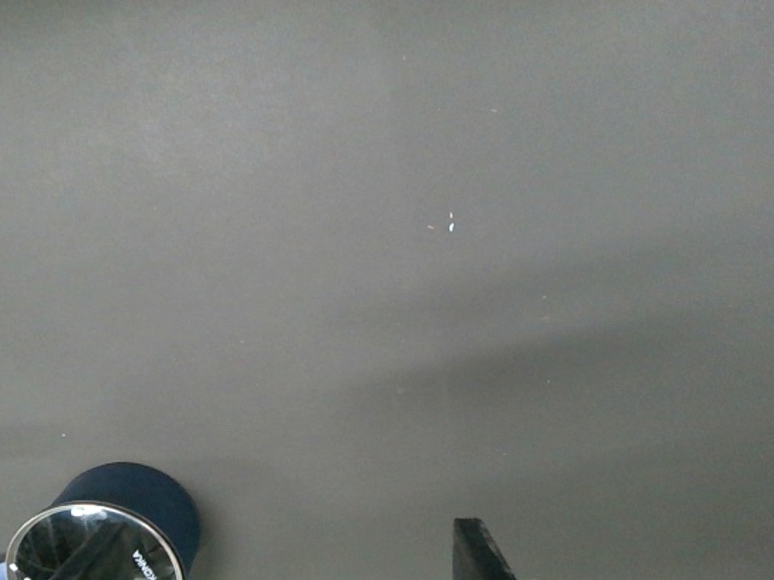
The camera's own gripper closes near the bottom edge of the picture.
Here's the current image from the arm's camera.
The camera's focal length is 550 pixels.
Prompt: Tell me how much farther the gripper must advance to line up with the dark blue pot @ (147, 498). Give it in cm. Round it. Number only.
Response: 37

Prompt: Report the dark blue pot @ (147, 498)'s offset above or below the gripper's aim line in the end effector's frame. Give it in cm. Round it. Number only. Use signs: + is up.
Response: -12

